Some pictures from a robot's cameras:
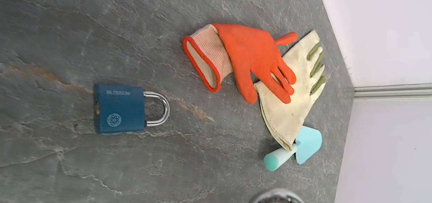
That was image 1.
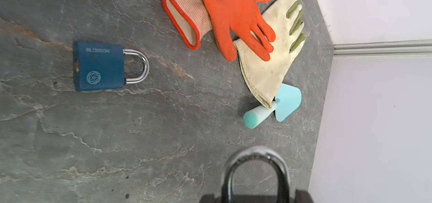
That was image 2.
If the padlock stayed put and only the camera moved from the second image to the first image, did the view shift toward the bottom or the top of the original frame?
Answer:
the top
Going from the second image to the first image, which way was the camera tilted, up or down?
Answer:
up
